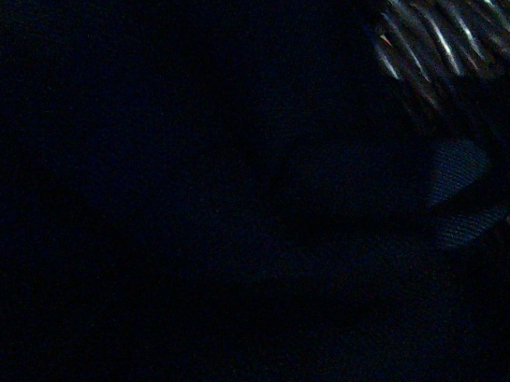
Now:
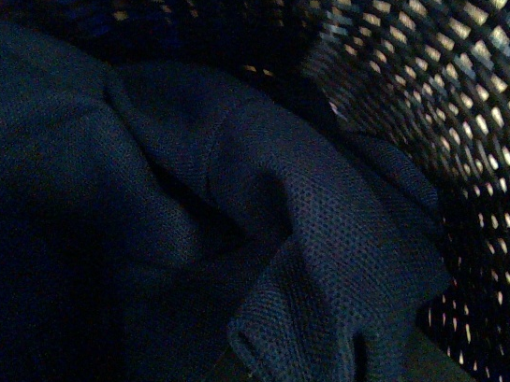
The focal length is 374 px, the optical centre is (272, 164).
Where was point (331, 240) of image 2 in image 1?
moved
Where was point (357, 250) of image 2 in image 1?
moved
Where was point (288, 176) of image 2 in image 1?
moved
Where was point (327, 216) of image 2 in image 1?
moved
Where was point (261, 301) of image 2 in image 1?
on the gripper
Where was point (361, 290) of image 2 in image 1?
on the gripper
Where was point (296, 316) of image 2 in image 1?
moved
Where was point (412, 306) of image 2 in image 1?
on the gripper
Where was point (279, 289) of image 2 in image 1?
on the gripper
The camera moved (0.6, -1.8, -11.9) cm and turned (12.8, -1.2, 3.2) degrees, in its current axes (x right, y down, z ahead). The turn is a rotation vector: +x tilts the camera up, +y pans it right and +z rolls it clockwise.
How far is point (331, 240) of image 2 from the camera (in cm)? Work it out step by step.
In image 1: it moved, so can't triangulate
Depth ≈ 6.5 cm
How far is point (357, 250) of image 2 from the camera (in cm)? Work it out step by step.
In image 1: it moved, so can't triangulate
Depth ≈ 6.4 cm
